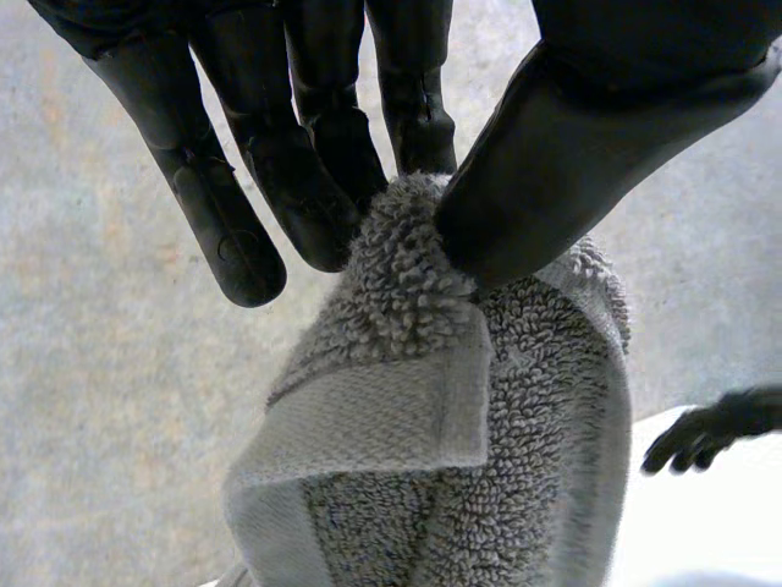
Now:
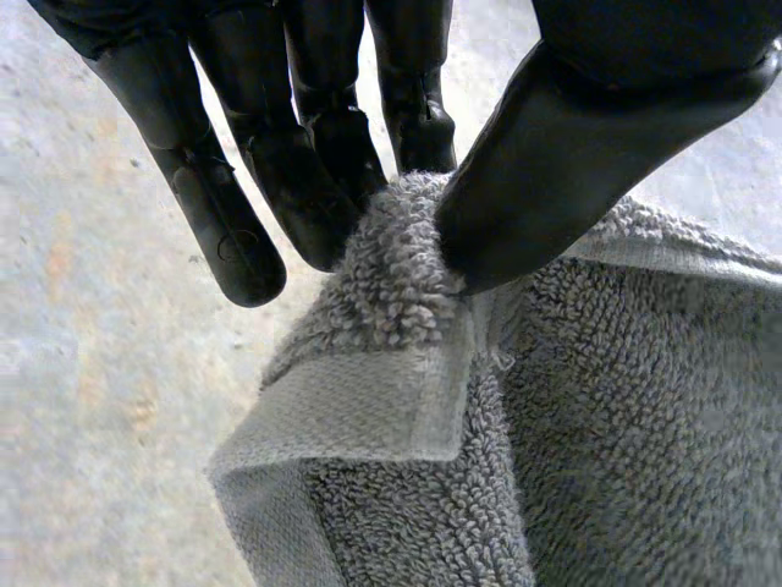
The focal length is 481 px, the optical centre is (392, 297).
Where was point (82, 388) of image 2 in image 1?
[108, 234]
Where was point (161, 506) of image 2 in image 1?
[205, 337]
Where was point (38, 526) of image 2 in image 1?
[100, 357]
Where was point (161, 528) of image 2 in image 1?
[209, 355]
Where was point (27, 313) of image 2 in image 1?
[37, 165]
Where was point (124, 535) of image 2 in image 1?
[176, 362]
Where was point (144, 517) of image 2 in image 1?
[191, 347]
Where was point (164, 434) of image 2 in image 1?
[194, 273]
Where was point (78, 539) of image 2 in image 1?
[137, 367]
